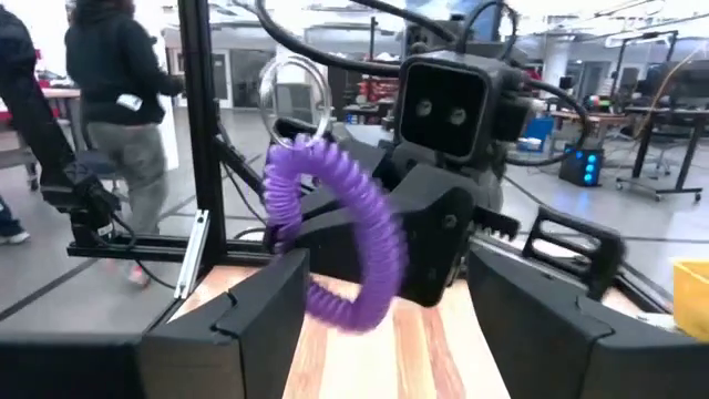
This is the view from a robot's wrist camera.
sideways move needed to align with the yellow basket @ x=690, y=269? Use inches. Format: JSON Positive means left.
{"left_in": -10.8}
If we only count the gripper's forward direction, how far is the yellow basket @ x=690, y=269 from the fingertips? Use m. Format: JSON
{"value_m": 0.168}
